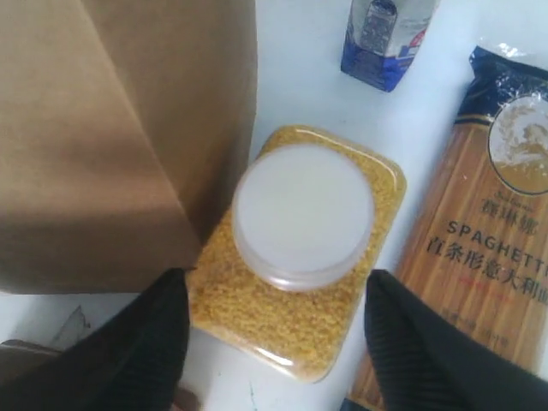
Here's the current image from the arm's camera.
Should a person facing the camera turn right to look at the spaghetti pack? no
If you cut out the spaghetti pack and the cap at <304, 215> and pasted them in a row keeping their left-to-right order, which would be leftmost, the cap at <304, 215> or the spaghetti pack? the cap
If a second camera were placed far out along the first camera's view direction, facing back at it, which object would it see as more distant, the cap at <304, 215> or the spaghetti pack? the cap
